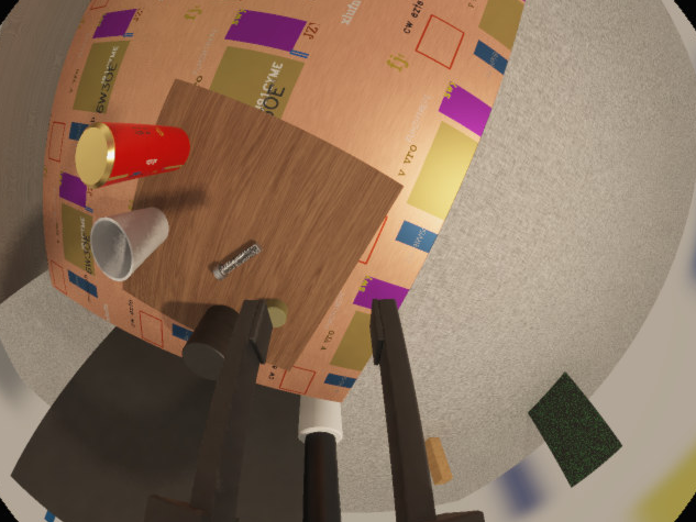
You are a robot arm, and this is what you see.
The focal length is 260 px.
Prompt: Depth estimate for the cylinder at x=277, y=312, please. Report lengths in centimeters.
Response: I'd say 30.8 centimeters.

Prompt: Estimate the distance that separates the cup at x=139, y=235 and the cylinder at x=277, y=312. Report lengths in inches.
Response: Straight line: 7.3 inches.

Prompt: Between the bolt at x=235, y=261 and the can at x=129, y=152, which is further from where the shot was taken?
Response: My answer is the bolt.

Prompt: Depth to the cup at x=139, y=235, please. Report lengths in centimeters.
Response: It's about 20.6 centimeters away.

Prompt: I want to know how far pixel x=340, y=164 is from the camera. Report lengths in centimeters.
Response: Maybe 26.7 centimeters.

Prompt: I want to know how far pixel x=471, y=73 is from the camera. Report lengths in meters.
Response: 0.229 meters from the camera.

